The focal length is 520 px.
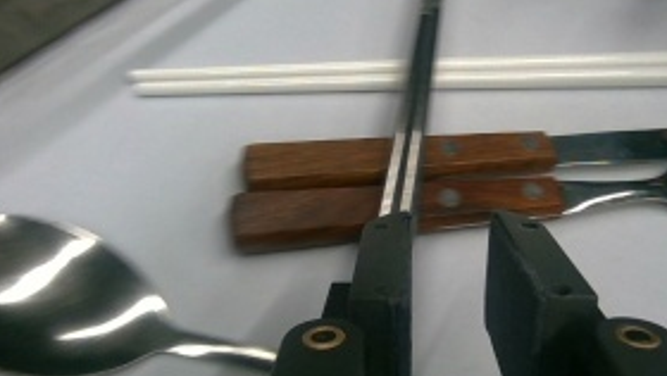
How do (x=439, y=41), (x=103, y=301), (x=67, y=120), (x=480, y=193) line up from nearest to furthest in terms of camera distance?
(x=103, y=301) < (x=480, y=193) < (x=67, y=120) < (x=439, y=41)

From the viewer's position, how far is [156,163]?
0.539 ft

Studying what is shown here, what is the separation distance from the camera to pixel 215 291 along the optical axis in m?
0.14

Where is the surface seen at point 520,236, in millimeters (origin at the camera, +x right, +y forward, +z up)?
(33, 87, -8)

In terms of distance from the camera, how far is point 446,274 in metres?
0.15

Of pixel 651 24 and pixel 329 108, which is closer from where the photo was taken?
pixel 329 108

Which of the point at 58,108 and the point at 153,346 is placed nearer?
the point at 153,346

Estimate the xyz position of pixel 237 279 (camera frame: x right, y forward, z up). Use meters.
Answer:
(-0.026, 0.144, -0.025)

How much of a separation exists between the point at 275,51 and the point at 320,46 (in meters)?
0.02

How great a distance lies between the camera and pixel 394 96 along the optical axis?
18.6 centimetres

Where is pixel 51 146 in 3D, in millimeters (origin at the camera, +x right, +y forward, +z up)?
(-82, 166, 12)

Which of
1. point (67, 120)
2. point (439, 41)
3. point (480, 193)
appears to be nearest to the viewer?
point (480, 193)

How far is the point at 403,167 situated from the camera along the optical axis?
0.15m

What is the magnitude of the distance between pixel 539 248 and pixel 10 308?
0.11 metres

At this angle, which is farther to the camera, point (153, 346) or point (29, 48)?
point (29, 48)

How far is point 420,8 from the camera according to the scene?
0.21 meters

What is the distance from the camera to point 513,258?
83 mm

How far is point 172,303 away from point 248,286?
19mm

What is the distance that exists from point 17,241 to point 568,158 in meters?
0.16

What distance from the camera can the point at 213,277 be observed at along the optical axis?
144 mm

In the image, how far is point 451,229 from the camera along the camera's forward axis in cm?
15.4

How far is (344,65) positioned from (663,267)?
0.13m

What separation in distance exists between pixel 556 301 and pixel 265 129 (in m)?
0.12
